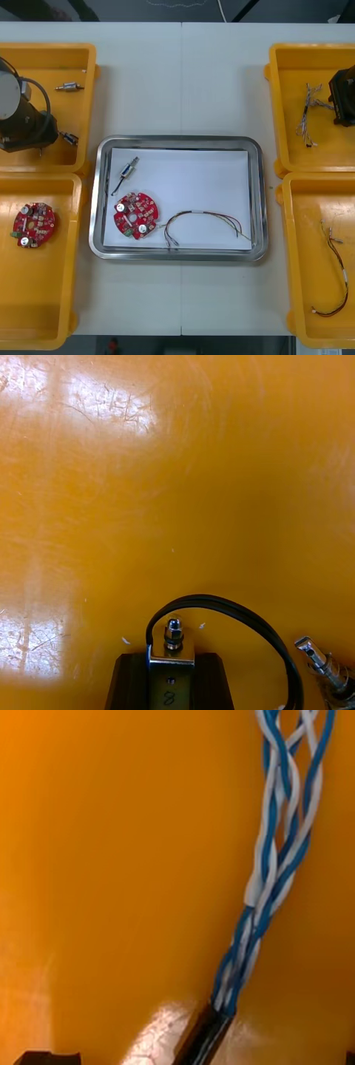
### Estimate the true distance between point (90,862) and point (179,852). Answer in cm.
1.5 cm

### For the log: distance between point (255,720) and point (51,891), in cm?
4.6 cm

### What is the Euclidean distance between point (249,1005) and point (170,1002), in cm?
1.4 cm

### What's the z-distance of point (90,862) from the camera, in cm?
9.9 cm

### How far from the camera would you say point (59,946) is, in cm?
10.7 cm

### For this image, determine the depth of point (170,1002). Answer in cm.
10.8 cm

